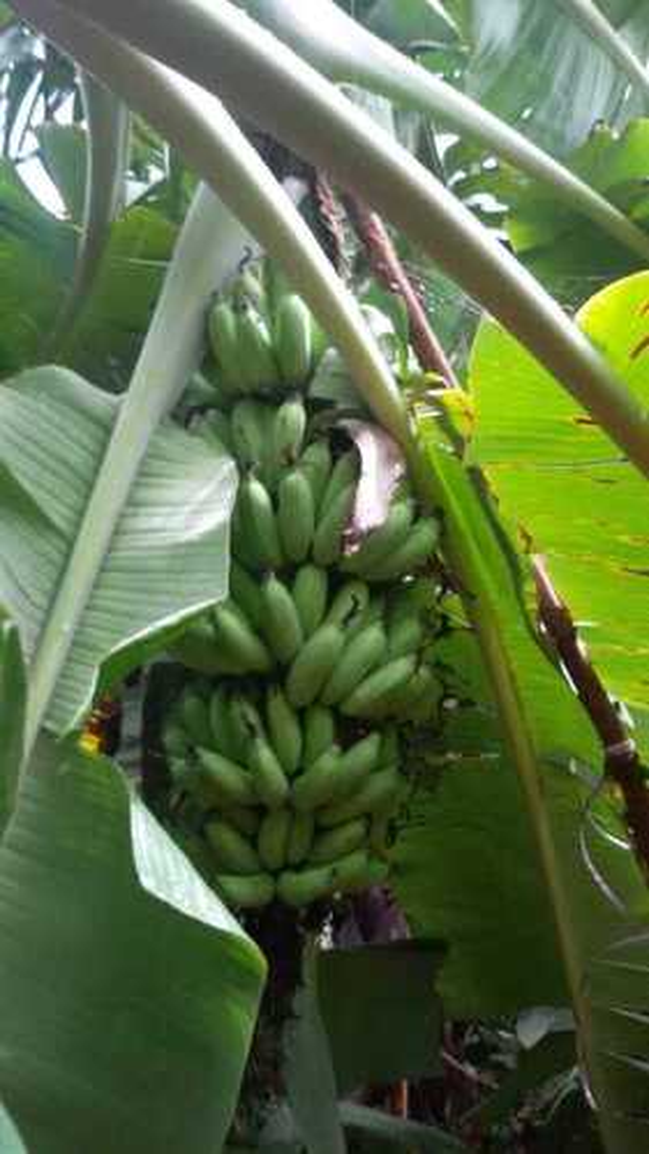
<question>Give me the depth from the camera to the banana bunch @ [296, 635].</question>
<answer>roughly 236 cm</answer>
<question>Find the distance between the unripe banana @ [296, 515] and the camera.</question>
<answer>roughly 240 cm</answer>
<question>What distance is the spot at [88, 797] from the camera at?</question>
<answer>roughly 209 cm</answer>
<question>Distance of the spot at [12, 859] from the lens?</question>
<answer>roughly 205 cm</answer>
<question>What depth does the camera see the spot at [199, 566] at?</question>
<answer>roughly 217 cm</answer>
